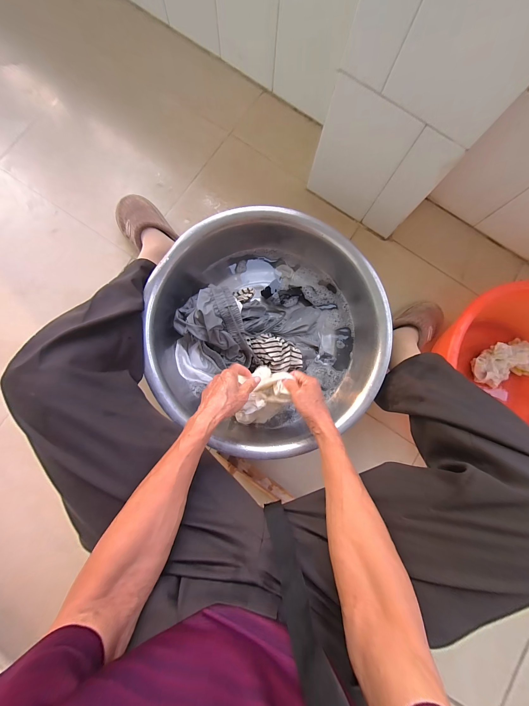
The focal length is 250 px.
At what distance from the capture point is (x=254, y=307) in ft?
2.143

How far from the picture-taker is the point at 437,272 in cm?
81.6

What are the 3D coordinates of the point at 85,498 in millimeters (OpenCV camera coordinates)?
(-267, 218, 374)

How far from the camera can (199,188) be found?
31.35 inches

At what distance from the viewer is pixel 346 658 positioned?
0.295 metres

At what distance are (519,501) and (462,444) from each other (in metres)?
0.102

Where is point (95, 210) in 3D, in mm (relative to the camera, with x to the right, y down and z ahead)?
(-499, -421, 739)

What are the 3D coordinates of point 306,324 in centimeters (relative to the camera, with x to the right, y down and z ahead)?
(11.2, -7.5, 67.0)

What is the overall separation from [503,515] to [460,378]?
0.265 meters

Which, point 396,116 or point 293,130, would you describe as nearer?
point 396,116

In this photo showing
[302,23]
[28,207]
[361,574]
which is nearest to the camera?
[361,574]

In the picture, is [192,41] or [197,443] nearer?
[197,443]

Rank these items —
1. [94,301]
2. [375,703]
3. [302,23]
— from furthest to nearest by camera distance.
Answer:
1. [302,23]
2. [94,301]
3. [375,703]

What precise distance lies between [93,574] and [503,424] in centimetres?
59.4

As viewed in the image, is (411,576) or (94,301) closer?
(411,576)

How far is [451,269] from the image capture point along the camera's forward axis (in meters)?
0.839

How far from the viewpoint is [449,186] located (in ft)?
2.405

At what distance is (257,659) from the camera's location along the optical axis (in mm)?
232

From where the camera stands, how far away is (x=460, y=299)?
780 mm

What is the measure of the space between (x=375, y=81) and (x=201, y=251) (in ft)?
1.557

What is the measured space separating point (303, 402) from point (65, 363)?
1.299 ft

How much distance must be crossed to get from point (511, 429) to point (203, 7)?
129.2 centimetres

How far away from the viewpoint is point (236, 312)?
1.983 ft
